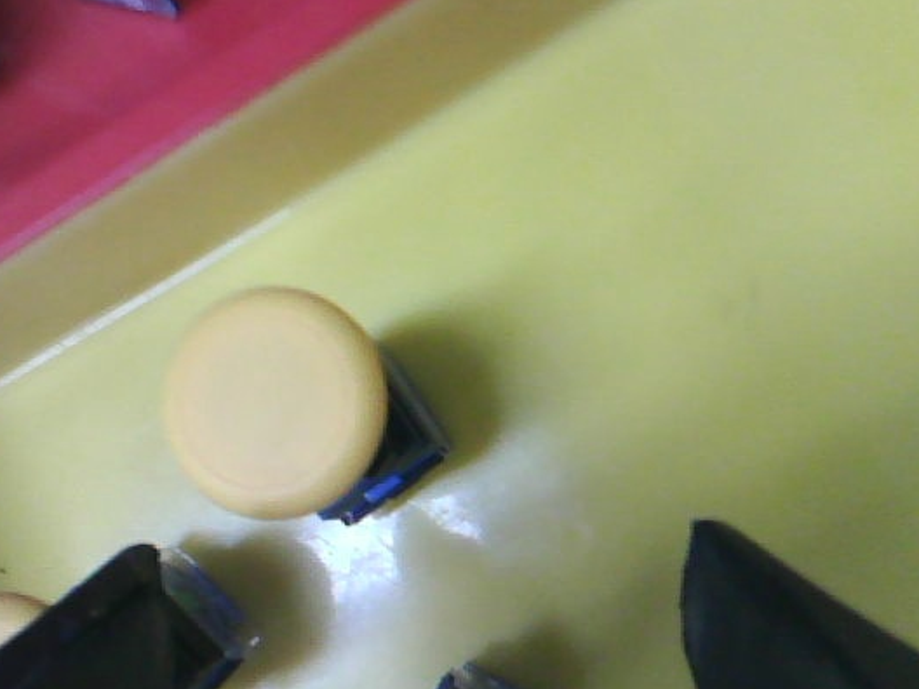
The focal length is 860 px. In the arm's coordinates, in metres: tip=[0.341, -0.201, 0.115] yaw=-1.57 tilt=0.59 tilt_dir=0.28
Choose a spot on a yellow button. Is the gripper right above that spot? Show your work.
Yellow button: pixel (275, 387)
Going straight down, the gripper lands at: (509, 576)
Offset right in the image ~ -0.029 m
Offset up in the image ~ 0.034 m
Image right, in the arm's axes = (cos(yaw), sin(yaw)) = (cos(-1.57), sin(-1.57)) = (0.001, -1.000)
Image up, in the arm's axes = (-sin(yaw), cos(yaw)) = (1.000, 0.001)
Move = offset right * image right + offset up * image up = -0.029 * (0.001, -1.000) + 0.034 * (1.000, 0.001) = (0.034, 0.029) m
Goal = tip + move = (0.341, -0.201) + (0.034, 0.029) = (0.375, -0.172) m
Length of the move = sqrt(0.034**2 + 0.029**2) = 0.045 m
Lined up (within 0.02 m)? 0.045 >= 0.02, so no
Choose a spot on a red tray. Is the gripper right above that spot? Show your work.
Red tray: pixel (98, 89)
Going straight down, the gripper lands at: (509, 576)
Offset right in the image ~ -0.104 m
Offset up in the image ~ 0.133 m
Image right, in the arm's axes = (cos(yaw), sin(yaw)) = (cos(-1.57), sin(-1.57)) = (0.001, -1.000)
Image up, in the arm's axes = (-sin(yaw), cos(yaw)) = (1.000, 0.001)
Move = offset right * image right + offset up * image up = -0.104 * (0.001, -1.000) + 0.133 * (1.000, 0.001) = (0.133, 0.104) m
Goal = tip + move = (0.341, -0.201) + (0.133, 0.104) = (0.474, -0.097) m
Length of the move = sqrt(0.133**2 + 0.104**2) = 0.169 m
Lined up (within 0.02 m)? 0.169 >= 0.02, so no
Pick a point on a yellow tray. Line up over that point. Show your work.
Yellow tray: pixel (651, 216)
Going straight down, the gripper lands at: (509, 576)
Offset right in the image ~ 0.040 m
Offset up in the image ~ 0.086 m
Image right, in the arm's axes = (cos(yaw), sin(yaw)) = (cos(-1.57), sin(-1.57)) = (0.001, -1.000)
Image up, in the arm's axes = (-sin(yaw), cos(yaw)) = (1.000, 0.001)
Move = offset right * image right + offset up * image up = 0.040 * (0.001, -1.000) + 0.086 * (1.000, 0.001) = (0.086, -0.040) m
Goal = tip + move = (0.341, -0.201) + (0.086, -0.040) = (0.427, -0.241) m
Length of the move = sqrt(0.086**2 + (-0.040)**2) = 0.095 m
Lined up before moving (within 0.02 m)? 0.095 >= 0.02, so no
